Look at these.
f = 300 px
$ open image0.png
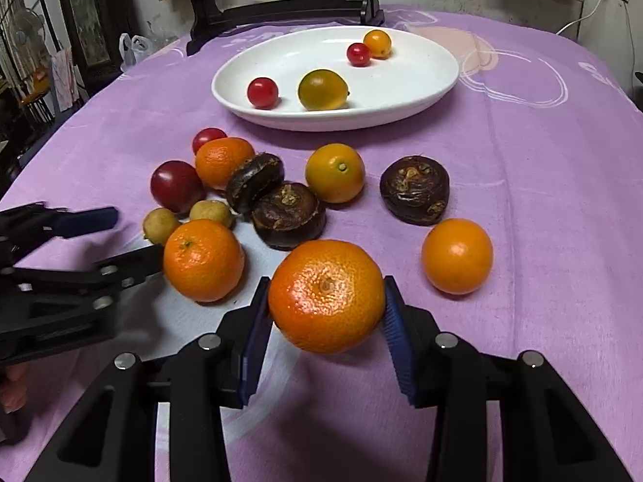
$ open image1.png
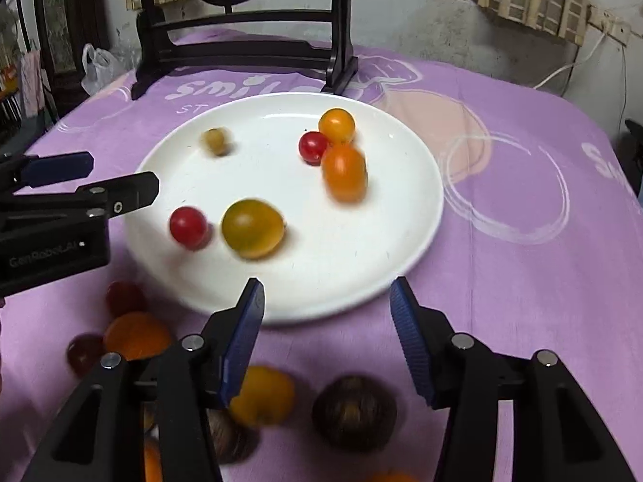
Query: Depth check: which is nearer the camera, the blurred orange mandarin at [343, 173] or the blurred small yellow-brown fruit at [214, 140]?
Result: The blurred orange mandarin.
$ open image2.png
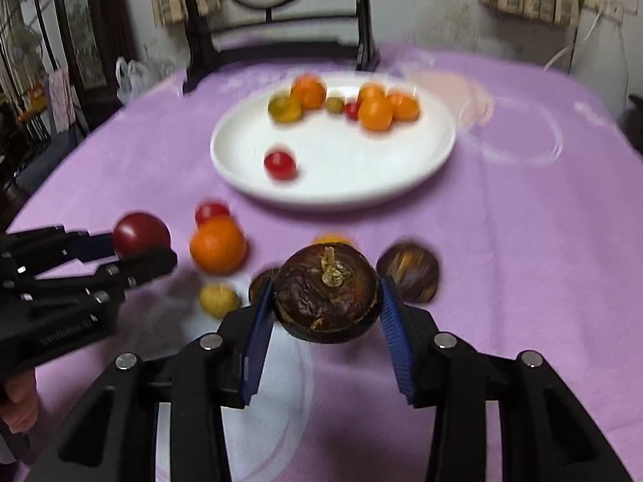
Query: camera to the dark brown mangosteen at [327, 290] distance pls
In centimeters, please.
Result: 10.6 cm.
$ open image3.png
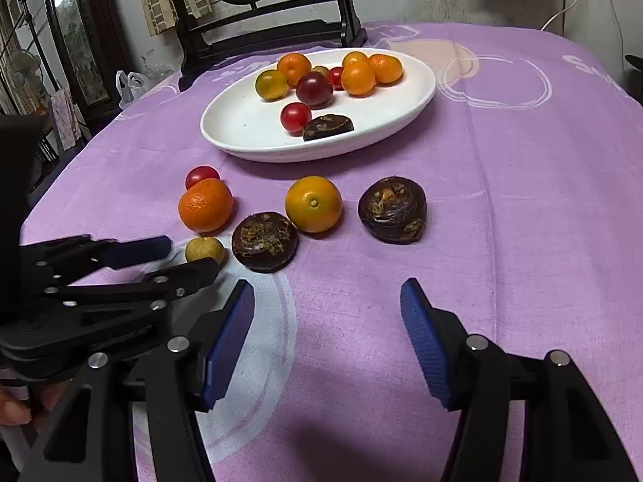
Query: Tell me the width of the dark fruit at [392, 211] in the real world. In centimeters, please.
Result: 4.3 cm.
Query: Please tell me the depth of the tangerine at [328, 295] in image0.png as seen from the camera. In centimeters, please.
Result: 9.6 cm.
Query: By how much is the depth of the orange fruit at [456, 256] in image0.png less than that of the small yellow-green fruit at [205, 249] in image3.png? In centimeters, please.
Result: 5.8 cm.
